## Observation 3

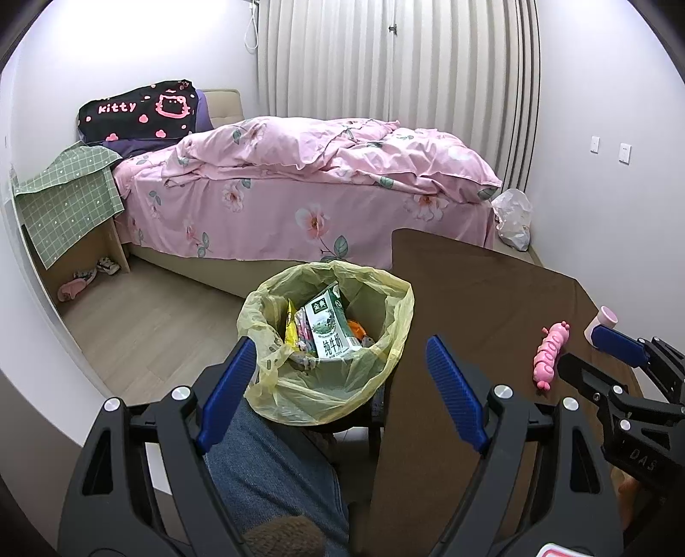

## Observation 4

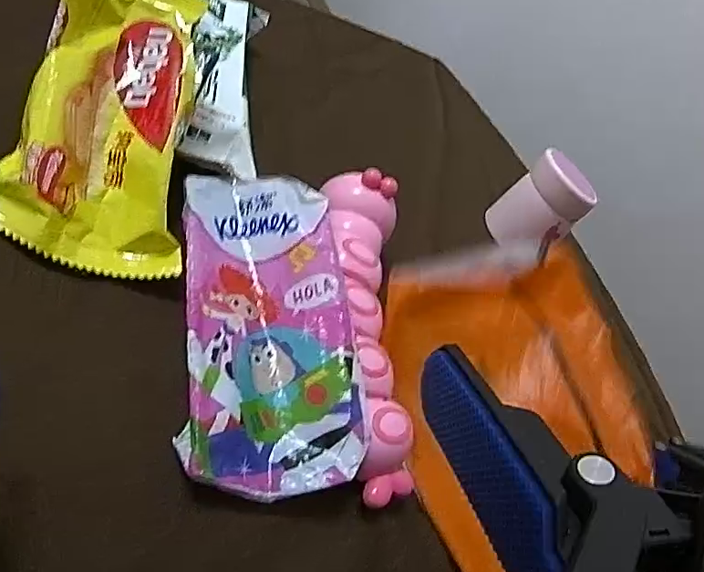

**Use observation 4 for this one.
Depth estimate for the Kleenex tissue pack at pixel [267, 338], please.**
17.7cm

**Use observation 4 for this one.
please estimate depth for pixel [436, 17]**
123.6cm

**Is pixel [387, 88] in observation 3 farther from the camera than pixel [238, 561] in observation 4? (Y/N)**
Y

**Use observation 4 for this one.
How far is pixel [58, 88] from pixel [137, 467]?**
12.7cm

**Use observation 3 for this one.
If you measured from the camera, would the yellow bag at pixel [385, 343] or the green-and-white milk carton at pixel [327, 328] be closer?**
the yellow bag

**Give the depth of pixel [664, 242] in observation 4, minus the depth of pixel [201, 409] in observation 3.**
71.3cm

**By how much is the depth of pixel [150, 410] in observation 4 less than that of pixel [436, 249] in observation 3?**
35.9cm

